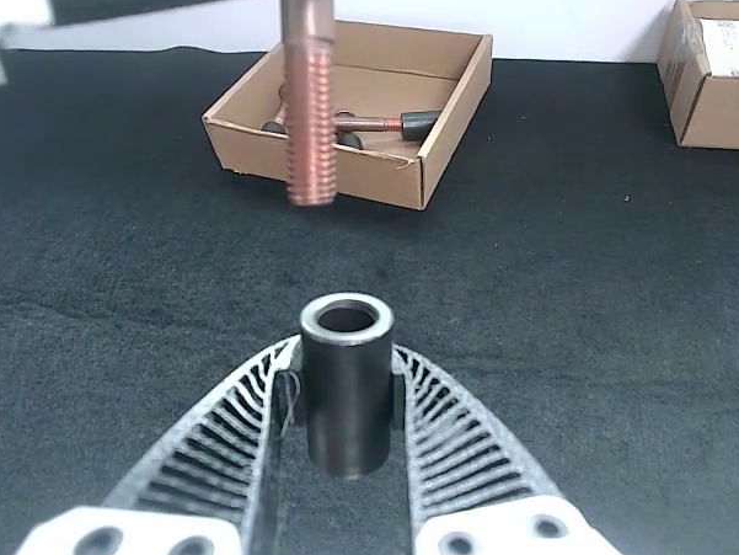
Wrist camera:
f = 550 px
In terms of depth, which comes first from the camera: the surface at (48,485) or the sleeve at pixel (346,395)? Answer in JSON. -> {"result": "sleeve at pixel (346,395)"}
Quick one: depth of the surface at (734,414) (inches)? Answer in JSON. -> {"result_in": 9.3}
Any idea how far the surface at (541,257) is from the sleeve at pixel (346,395) (inches)? Answer in JSON. -> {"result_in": 8.7}
Which object lies further away from the lens, the surface at (547,23) or the surface at (630,394)? Answer in JSON. -> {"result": "surface at (547,23)"}
How much distance separates the camera from the surface at (480,388) (inches)? Answer in JSON. -> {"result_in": 10.3}
